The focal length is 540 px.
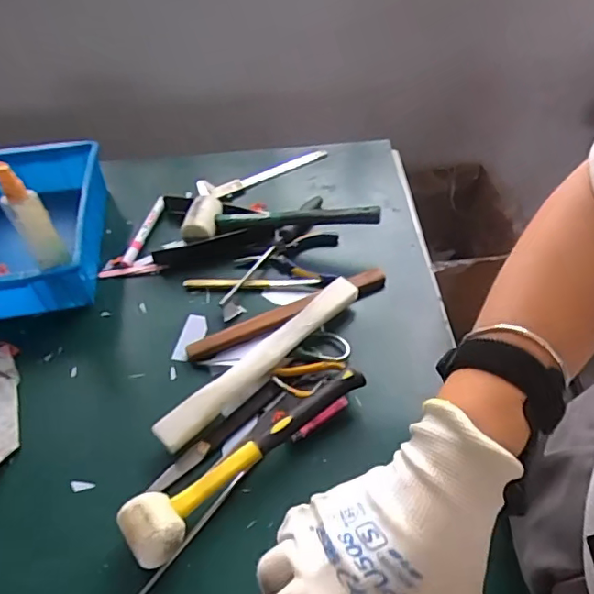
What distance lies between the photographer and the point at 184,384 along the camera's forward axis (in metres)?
0.650

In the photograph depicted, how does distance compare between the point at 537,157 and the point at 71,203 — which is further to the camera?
the point at 537,157

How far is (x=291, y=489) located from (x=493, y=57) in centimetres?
139.2

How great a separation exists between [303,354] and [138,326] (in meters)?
0.233

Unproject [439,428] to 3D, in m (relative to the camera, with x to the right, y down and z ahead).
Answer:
(0.074, 0.068, 0.277)

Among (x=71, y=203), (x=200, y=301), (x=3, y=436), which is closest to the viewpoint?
(x=3, y=436)

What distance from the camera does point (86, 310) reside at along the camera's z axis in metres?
0.740

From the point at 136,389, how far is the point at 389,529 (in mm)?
466

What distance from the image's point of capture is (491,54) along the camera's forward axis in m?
1.489

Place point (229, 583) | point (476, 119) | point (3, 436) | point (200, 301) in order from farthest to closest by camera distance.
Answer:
point (476, 119), point (200, 301), point (3, 436), point (229, 583)

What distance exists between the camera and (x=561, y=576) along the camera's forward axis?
1.194 ft

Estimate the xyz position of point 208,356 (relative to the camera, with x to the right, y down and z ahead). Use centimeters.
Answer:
(-11.0, 7.4, 66.8)

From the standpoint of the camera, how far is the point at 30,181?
0.883m

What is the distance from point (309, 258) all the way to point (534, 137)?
0.955 meters

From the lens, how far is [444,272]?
1153mm

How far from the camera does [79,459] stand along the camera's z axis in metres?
0.594

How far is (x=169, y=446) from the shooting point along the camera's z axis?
0.570m

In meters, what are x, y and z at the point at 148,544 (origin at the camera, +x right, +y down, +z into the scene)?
(-0.135, 0.224, 0.485)

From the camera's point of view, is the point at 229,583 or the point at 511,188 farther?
the point at 511,188

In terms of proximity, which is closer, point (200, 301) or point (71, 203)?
point (200, 301)

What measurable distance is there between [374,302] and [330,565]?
521 mm

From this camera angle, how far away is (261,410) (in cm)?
62.1

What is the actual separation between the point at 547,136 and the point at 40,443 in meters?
1.421
